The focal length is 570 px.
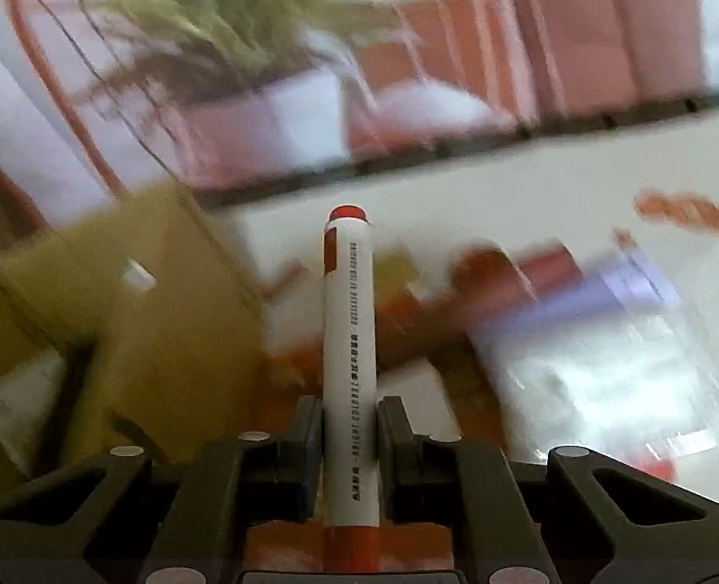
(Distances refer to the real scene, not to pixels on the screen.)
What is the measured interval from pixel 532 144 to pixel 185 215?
228mm

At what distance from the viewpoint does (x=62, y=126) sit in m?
0.488

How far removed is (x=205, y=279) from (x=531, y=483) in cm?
21.7

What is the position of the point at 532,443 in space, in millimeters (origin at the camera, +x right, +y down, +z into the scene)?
(62, 54, 197)

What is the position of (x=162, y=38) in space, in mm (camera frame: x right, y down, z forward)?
(-150, -193, 398)

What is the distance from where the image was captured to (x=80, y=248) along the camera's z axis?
309 mm

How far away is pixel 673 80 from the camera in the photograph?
33.9 centimetres

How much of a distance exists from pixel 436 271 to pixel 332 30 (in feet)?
0.608

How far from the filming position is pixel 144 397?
0.677ft

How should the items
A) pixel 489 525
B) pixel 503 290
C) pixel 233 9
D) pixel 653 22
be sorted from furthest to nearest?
pixel 233 9 > pixel 653 22 > pixel 503 290 > pixel 489 525

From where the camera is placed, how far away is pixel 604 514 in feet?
0.227

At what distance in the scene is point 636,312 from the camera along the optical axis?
0.217m

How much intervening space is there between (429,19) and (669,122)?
6.75 inches

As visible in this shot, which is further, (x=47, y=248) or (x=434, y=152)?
(x=434, y=152)

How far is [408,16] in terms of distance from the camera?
1.157ft

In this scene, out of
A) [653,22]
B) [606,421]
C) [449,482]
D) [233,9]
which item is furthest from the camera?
[233,9]

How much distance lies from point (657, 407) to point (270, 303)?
0.231 meters

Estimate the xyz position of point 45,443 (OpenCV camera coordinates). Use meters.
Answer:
(-0.185, 0.091, 0.302)

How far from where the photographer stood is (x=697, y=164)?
0.288 m

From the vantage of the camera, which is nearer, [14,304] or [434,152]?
[14,304]

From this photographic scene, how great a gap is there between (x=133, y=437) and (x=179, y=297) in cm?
7.5

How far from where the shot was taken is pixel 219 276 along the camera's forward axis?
0.289 metres

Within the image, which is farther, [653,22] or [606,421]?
[653,22]
